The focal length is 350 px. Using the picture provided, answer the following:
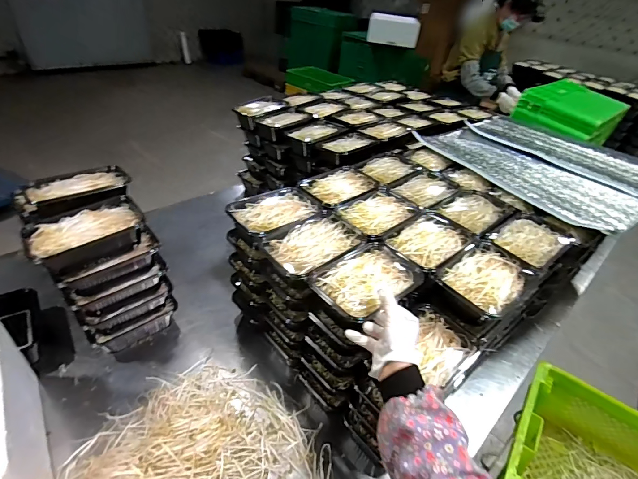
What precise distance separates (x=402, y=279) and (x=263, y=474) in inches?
16.34

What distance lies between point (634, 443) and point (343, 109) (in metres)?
1.27

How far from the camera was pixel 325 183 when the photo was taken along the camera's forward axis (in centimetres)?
83.2

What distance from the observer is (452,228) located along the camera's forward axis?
74.0 cm

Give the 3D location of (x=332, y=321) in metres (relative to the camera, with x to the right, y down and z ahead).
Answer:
(0.023, 0.139, 0.603)

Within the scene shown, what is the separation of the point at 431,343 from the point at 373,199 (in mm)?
352

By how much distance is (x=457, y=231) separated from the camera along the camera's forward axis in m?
0.73

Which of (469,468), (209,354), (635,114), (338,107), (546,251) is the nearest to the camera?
(469,468)

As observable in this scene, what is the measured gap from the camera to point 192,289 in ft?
3.10

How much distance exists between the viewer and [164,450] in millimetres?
604

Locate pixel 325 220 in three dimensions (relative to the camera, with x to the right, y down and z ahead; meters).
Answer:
(0.014, -0.038, 0.714)

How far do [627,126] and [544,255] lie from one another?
2.08 m

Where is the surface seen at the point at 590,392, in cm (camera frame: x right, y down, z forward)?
(72.7, 41.0, 95.0)

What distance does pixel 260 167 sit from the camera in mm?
1267

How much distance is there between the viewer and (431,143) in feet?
3.60

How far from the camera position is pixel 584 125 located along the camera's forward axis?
1.39 metres

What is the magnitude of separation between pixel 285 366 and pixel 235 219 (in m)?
0.35

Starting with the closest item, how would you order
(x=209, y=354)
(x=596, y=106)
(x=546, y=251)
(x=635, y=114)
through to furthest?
(x=546, y=251)
(x=209, y=354)
(x=596, y=106)
(x=635, y=114)

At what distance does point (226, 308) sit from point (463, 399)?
593mm

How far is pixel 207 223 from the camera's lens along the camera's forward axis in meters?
1.21

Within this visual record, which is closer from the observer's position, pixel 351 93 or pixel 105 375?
pixel 105 375

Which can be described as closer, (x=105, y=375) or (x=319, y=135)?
(x=105, y=375)

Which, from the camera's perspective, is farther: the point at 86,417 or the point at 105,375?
the point at 105,375
